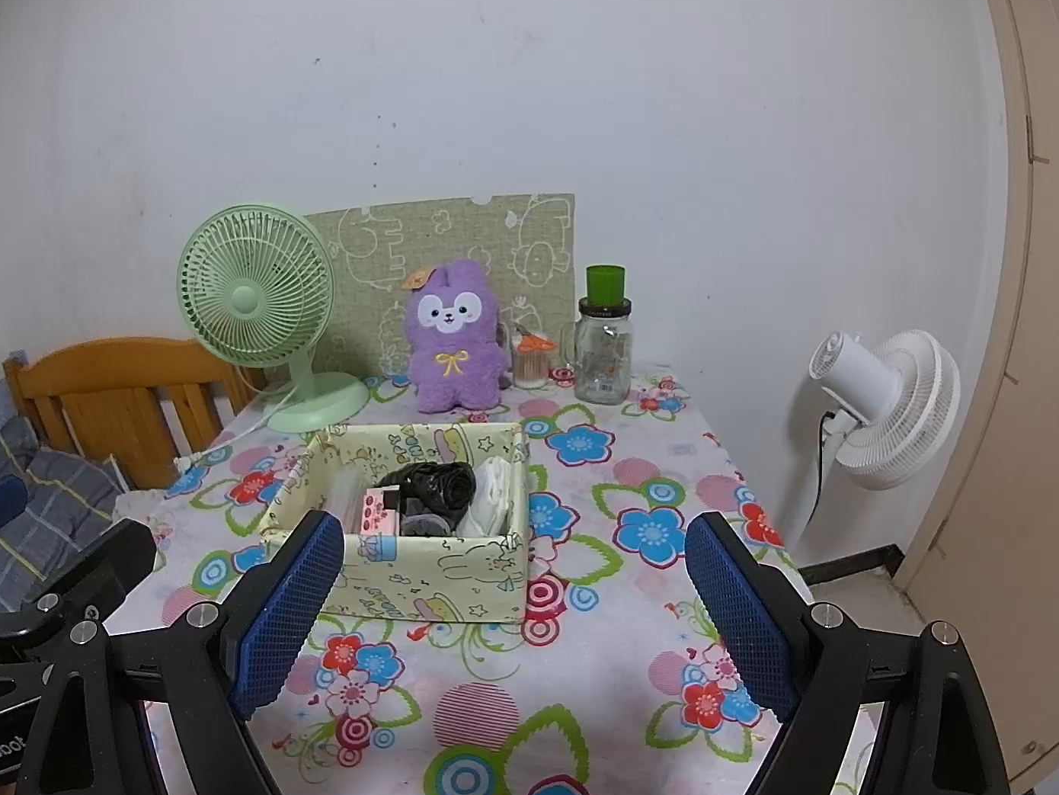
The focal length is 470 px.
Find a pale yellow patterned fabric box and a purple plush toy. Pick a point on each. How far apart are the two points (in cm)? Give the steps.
Pale yellow patterned fabric box: at (471, 580), depth ≈ 30.6 cm
Purple plush toy: at (459, 363), depth ≈ 63.1 cm
Gap in the image plane ≈ 17.2 cm
Depth gap = 63.1 - 30.6 = 32.5 cm
Straight-line distance = √(gap in the image plane² + depth gap²) = √(17.2² + 32.5²) = 36.8 cm
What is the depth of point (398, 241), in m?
0.689
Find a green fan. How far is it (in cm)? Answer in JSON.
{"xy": [256, 284], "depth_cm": 48.4}
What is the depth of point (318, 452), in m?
0.405
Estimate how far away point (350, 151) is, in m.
0.623
